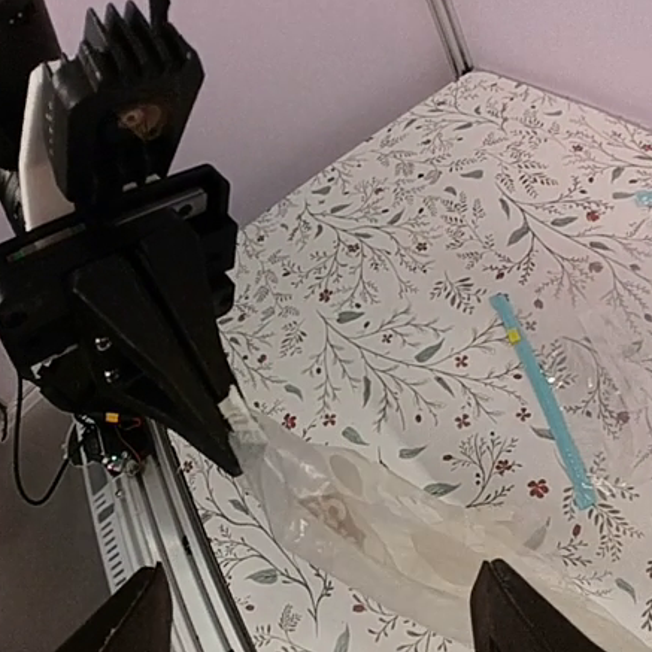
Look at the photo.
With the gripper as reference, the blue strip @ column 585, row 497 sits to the right.
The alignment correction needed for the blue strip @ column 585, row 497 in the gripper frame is 0.212 m right and 0.178 m down.
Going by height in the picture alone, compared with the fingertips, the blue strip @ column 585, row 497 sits higher.
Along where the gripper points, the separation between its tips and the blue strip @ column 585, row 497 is 0.194 m.
